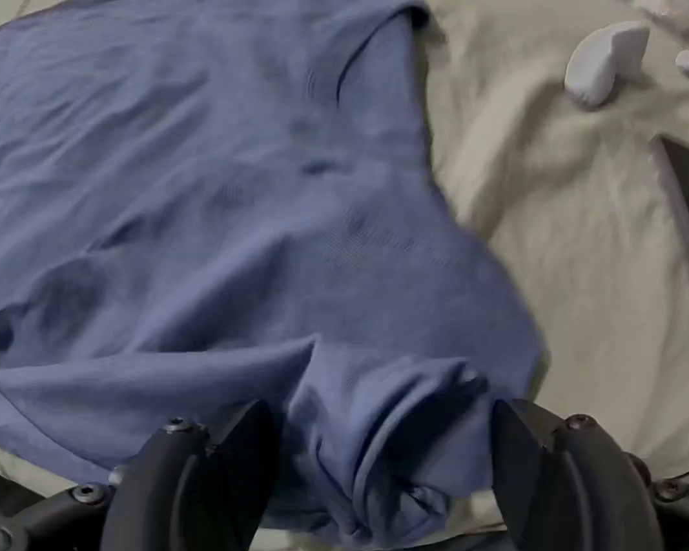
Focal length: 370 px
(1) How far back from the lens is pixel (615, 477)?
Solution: The z-distance from the camera to pixel (615, 477) is 5.3 centimeters.
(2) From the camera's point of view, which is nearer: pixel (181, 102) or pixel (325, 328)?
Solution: Pixel (181, 102) and pixel (325, 328) differ in depth, and the closer of them is pixel (325, 328).
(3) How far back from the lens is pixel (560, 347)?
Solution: From the viewpoint of this photo, pixel (560, 347) is 13.2 centimeters away.
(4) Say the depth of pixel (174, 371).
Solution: Along the camera's viewing axis, pixel (174, 371) is 11.7 centimeters out.
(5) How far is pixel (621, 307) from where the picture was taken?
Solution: Pixel (621, 307) has a depth from the camera of 13.7 centimeters.
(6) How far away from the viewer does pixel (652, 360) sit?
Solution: Along the camera's viewing axis, pixel (652, 360) is 12.6 centimeters out.
